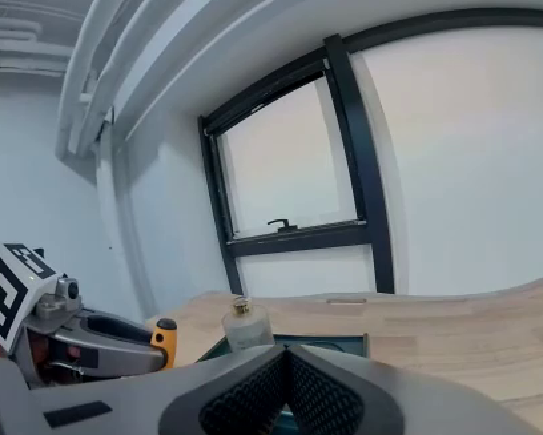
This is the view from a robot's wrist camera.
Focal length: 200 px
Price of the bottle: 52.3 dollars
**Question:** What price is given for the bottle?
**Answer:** The bottle's price is given as 52.3 dollars.

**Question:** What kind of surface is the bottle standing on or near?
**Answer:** A light wooden tabletop

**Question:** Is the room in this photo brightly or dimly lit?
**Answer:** The room is fairly bright, with pale light on the walls and window.

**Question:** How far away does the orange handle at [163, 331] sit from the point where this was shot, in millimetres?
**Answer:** 164 mm

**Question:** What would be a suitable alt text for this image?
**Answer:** A wide-angle gripper view of a wooden table with a bottle and a dark green tray, below a black-framed window.

